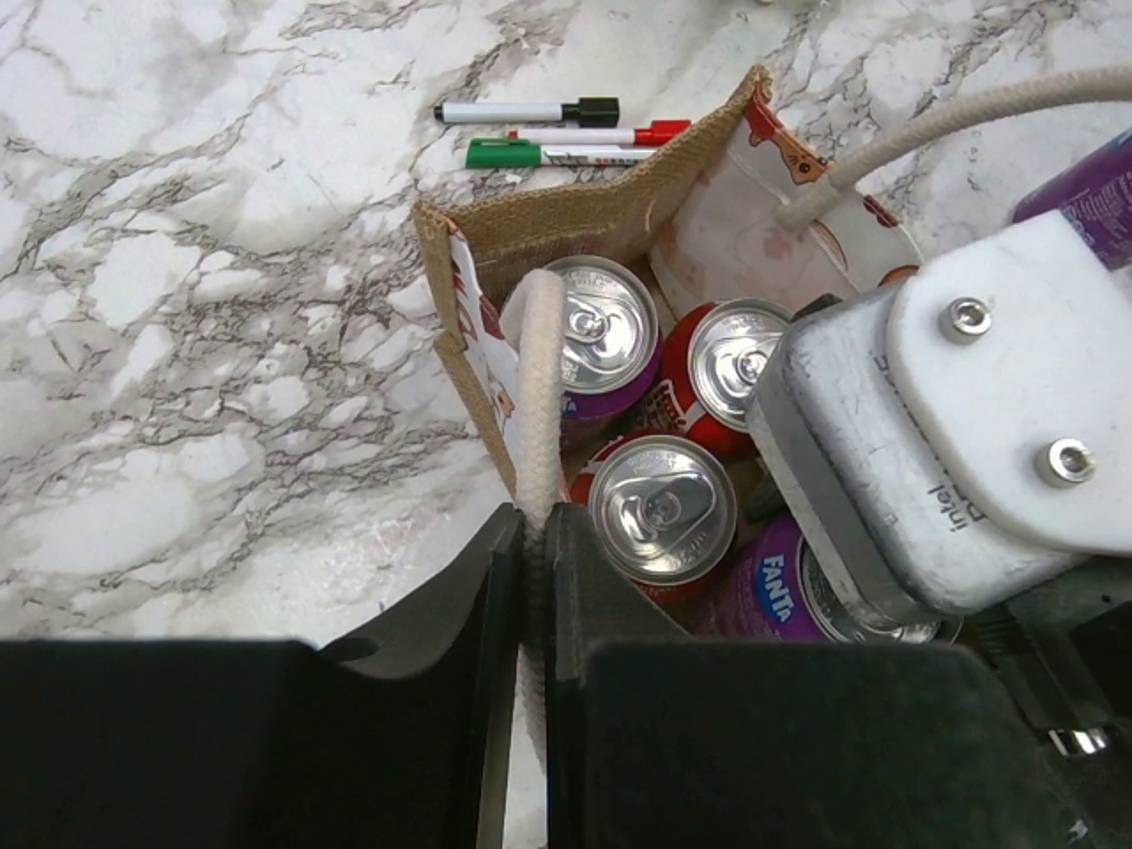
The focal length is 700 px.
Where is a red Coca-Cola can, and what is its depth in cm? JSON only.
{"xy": [720, 345], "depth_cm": 26.2}
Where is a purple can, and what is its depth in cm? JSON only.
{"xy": [611, 349], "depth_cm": 25.7}
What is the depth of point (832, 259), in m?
0.256
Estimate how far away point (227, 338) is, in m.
0.352
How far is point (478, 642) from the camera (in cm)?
7.7
